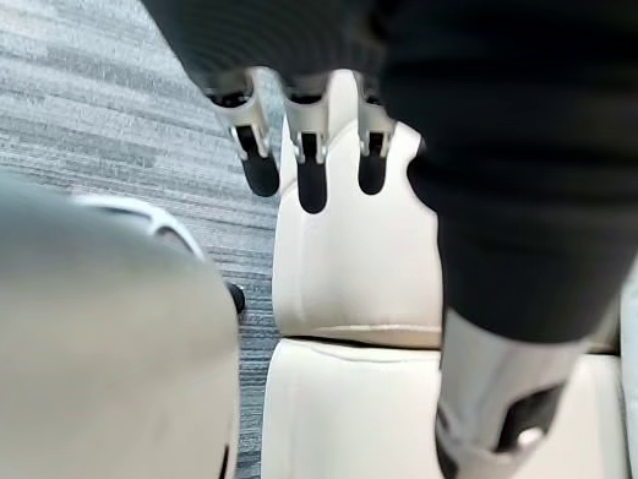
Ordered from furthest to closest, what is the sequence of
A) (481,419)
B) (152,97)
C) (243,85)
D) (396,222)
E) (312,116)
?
(152,97) > (396,222) > (312,116) > (243,85) > (481,419)

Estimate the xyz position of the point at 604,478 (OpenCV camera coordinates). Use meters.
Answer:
(0.259, 0.217, 0.299)

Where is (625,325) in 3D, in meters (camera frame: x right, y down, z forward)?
(0.315, 0.088, 0.349)

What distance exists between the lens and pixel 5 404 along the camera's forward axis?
0.400ft

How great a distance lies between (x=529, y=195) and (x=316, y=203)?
5.56 inches

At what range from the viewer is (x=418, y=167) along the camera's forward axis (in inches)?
2.56

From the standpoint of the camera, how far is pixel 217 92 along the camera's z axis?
0.401 feet

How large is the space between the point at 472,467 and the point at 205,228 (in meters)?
0.582

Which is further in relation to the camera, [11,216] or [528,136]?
[11,216]

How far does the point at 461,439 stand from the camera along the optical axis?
0.244 feet

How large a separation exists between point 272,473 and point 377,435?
0.749ft

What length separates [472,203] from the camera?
0.177 ft

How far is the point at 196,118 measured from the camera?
2.139 feet

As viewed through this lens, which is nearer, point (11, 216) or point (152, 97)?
point (11, 216)

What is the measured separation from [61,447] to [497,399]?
0.149m

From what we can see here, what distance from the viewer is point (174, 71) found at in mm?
659

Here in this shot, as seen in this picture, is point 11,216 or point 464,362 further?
point 11,216

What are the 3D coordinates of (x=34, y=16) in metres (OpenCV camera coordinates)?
(-0.421, -0.330, 0.608)

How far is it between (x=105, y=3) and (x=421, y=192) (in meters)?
0.777

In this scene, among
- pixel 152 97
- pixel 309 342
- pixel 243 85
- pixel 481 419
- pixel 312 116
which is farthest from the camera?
pixel 152 97

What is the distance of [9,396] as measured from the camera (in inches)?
4.86

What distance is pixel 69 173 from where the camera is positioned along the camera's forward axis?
22.41 inches

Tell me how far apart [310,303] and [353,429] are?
136 mm
